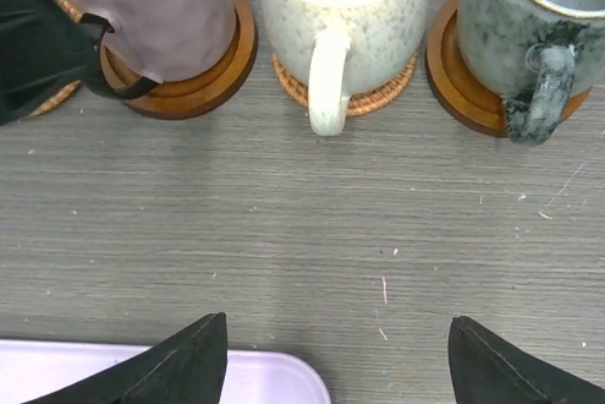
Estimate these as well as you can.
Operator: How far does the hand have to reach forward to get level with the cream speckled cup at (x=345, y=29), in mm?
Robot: 155 millimeters or so.
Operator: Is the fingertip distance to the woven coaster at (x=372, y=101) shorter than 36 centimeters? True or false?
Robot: True
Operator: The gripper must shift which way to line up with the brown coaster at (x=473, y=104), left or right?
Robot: I'm going with right.
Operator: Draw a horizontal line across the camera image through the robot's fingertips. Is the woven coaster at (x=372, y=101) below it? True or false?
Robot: False.
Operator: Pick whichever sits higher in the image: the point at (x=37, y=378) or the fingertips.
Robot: In the image, the fingertips appear higher than the point at (x=37, y=378).
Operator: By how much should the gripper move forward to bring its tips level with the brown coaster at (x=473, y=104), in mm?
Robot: 188 millimeters more.
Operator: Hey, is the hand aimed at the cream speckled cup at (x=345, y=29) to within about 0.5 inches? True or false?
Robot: False
